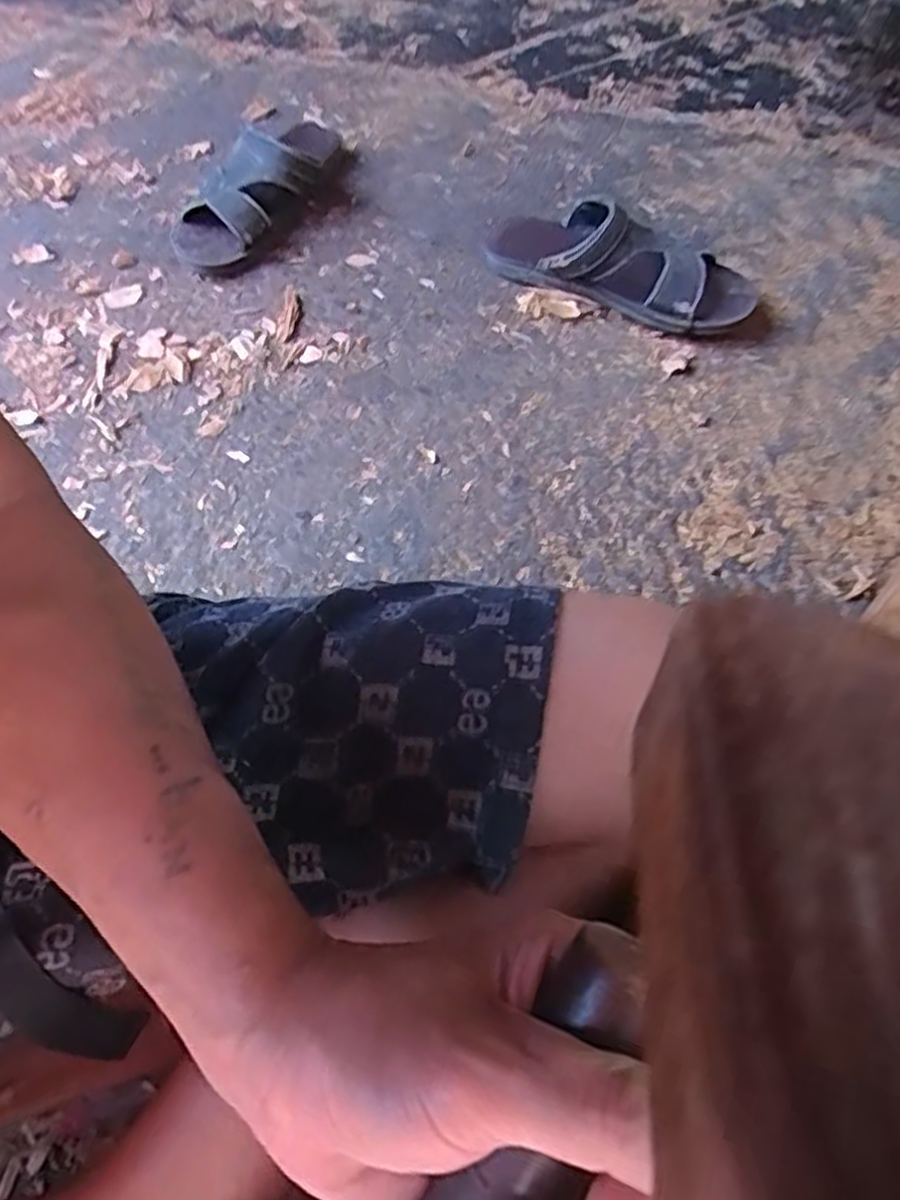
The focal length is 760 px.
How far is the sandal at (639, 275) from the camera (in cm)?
67.1
